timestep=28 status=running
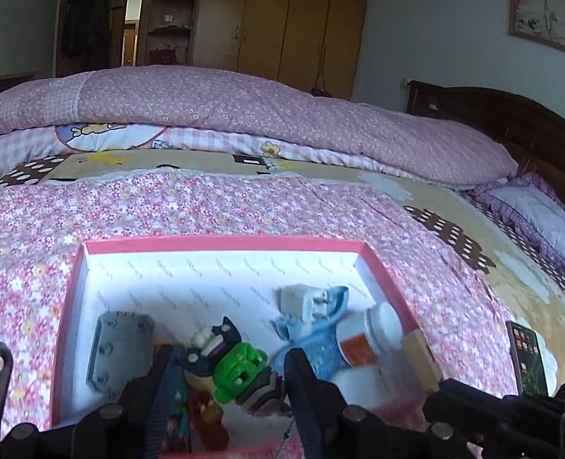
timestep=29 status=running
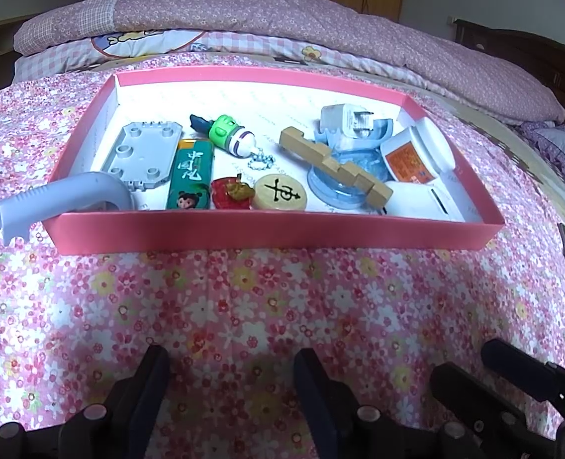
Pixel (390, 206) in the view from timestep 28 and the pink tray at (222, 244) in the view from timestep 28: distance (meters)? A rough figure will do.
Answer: about 0.43 m
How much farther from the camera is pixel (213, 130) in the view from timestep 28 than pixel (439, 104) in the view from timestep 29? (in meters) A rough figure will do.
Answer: 0.20 m
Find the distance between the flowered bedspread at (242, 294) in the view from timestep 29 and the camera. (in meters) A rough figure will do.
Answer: about 0.14 m
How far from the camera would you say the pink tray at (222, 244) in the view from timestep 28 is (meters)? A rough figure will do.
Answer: about 0.27 m
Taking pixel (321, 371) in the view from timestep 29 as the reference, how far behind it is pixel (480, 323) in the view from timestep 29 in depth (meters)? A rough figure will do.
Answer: about 0.06 m
